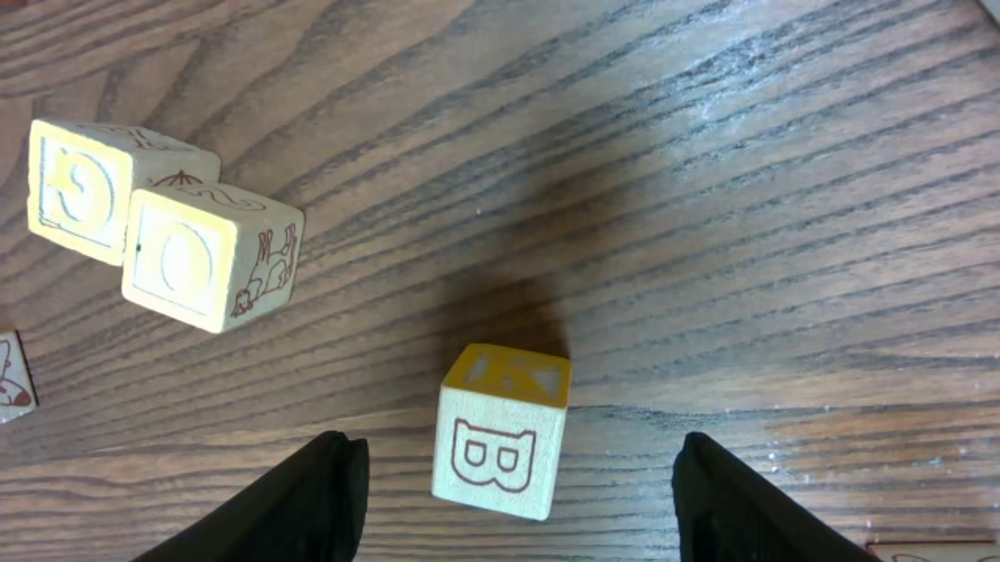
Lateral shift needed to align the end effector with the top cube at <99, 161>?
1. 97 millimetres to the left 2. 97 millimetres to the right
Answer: 1. 97 millimetres to the left
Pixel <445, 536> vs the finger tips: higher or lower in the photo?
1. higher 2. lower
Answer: 2. lower
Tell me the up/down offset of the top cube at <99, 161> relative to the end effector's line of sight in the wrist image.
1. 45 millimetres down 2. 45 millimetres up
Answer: 2. 45 millimetres up
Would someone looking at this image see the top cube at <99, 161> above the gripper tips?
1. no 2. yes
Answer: 2. yes
